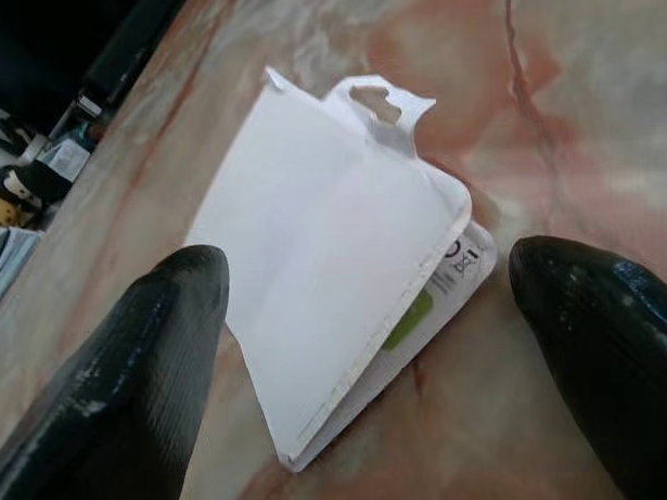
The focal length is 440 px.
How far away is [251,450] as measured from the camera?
12.7 cm

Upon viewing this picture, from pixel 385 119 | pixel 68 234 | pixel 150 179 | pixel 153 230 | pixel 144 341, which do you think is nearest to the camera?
pixel 144 341

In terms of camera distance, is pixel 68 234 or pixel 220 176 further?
pixel 68 234

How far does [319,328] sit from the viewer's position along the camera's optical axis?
12.8cm

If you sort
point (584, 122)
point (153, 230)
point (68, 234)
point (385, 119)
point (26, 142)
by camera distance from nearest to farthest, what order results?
1. point (584, 122)
2. point (385, 119)
3. point (153, 230)
4. point (68, 234)
5. point (26, 142)

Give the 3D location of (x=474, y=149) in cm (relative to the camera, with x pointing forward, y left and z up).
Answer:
(12.9, -4.1, 2.9)

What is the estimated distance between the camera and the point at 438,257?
4.18 inches

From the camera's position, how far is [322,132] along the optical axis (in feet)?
0.484

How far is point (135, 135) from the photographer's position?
0.395 m

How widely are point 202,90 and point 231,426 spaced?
0.270 metres

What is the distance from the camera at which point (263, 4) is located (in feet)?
1.106

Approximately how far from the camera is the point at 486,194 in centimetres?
11.8

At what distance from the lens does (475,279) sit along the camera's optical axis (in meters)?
0.108

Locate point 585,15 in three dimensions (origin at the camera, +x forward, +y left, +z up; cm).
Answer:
(12.8, -7.3, 6.8)

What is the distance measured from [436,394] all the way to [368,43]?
0.162 meters

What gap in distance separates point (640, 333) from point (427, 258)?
0.167 ft

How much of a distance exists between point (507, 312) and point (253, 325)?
8.3 cm

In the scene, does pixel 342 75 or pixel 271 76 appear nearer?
pixel 271 76

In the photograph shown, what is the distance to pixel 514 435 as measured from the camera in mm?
87

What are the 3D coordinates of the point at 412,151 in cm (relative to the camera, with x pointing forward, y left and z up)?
(12.4, -2.2, 2.8)

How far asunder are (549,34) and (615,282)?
98mm

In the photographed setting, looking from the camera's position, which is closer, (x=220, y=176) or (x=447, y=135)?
(x=447, y=135)

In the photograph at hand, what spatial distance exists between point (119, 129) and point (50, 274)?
0.544ft
